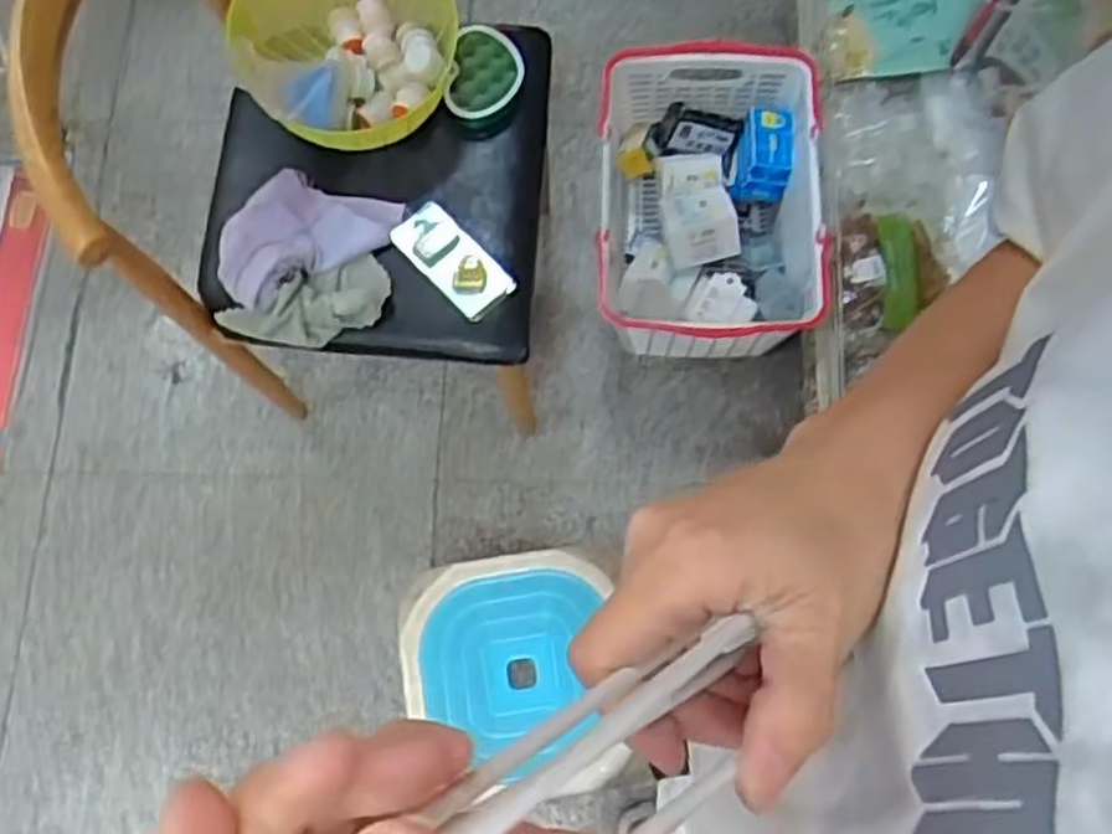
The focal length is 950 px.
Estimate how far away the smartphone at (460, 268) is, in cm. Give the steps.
Edge pixels: (408, 217), (496, 304)
Actual size across the line of sight ≈ 14.5 cm
Apparent size = sqrt((496 - 408)^2 + (304 - 217)^2) = 124 px
Depth = focal length * actual size / apparent size = 950 * 14.5 / 124 = 111.1 cm
